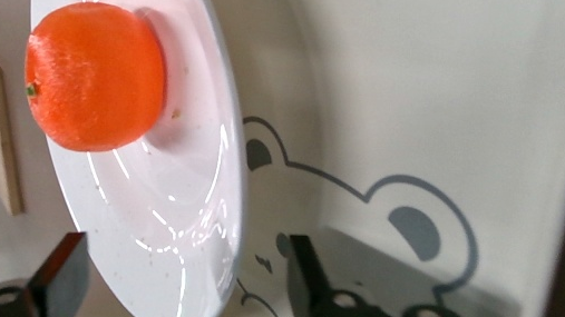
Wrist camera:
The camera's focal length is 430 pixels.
Input: To move the plate near (155,201) onto the spot where the orange near (94,53) is, which way and how far in camera left/right, up/down and forward/back?
Output: Left 0.7 inches, then up 3.1 inches, then back 2.2 inches.
Input: Is the orange near (94,53) narrow enough for fingers limited to a 5 inches opening? Return a boolean.
Output: True
